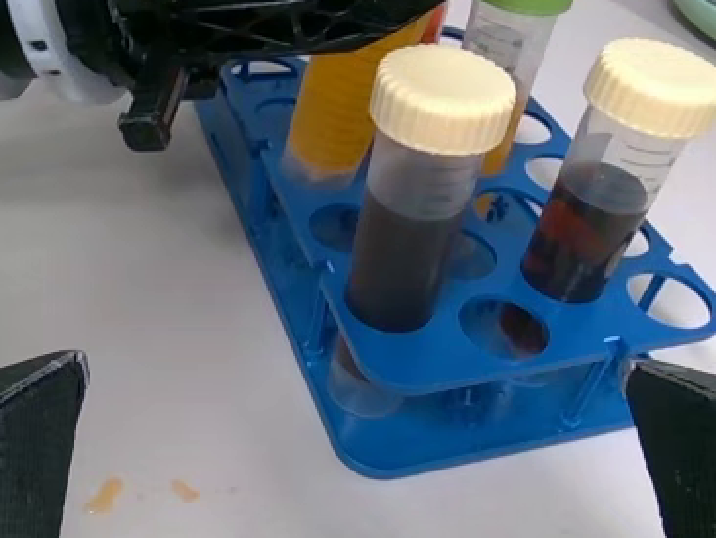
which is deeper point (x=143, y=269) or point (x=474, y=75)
Point (x=143, y=269) is farther.
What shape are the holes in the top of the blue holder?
The holes are round.
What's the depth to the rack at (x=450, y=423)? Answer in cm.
Looks like 25.4 cm.
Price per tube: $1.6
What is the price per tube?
$1.6
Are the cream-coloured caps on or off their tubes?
The cream-coloured caps are on their tubes.
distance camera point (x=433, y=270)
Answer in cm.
Around 21.9 cm.
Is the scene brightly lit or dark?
Brightly lit
